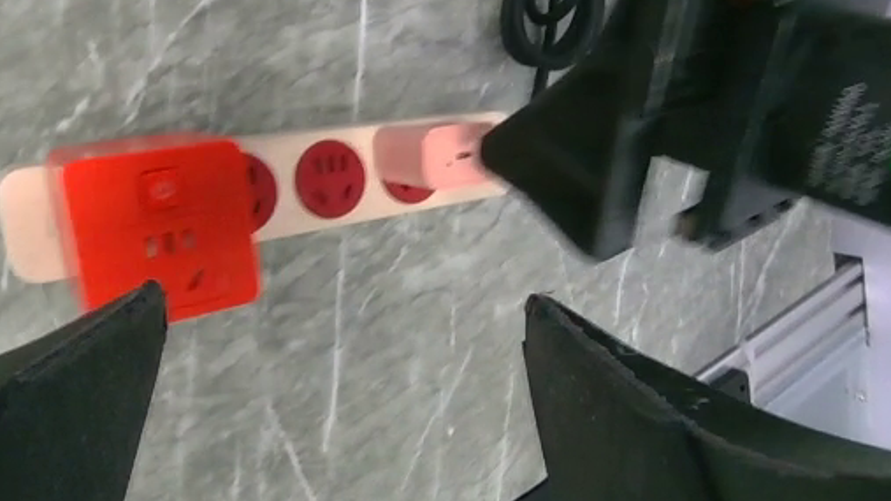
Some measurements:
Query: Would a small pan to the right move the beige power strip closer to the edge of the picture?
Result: yes
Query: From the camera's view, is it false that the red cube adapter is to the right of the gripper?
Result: yes
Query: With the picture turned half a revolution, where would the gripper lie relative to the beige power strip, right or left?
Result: left
